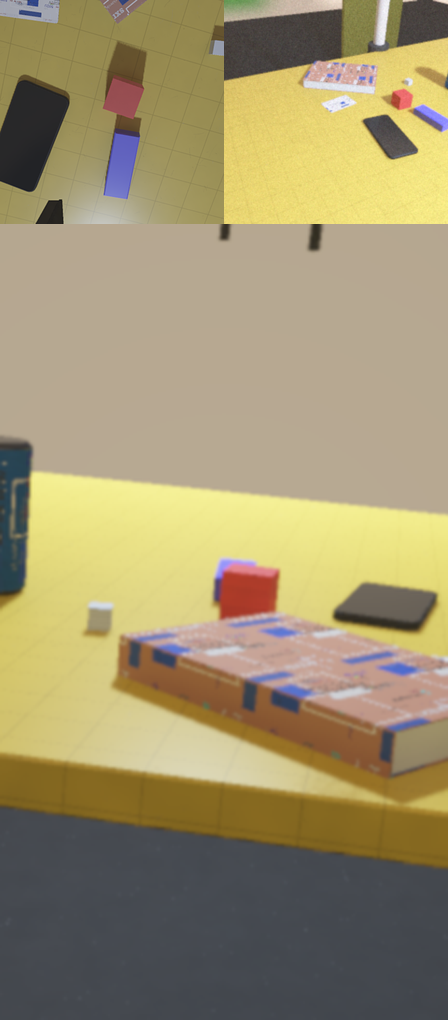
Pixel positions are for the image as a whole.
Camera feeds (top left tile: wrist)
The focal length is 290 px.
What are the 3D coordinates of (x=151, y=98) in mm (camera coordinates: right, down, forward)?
(53, -18, 383)

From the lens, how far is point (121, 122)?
1.287ft

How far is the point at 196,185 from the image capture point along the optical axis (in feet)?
1.340

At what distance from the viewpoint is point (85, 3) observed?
36.0cm

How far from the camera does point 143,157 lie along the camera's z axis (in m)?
0.402

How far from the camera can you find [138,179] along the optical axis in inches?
16.13

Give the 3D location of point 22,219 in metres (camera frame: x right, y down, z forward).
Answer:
(-0.132, 0.159, 0.430)

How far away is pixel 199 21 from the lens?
0.359m

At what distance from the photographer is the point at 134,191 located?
41.4cm

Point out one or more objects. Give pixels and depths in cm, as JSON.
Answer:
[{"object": "phone", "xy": [27, 136], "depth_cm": 39.3}, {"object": "cube", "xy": [123, 97], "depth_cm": 34.4}, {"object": "block", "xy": [121, 163], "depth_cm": 38.3}]

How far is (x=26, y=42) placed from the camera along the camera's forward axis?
0.374m
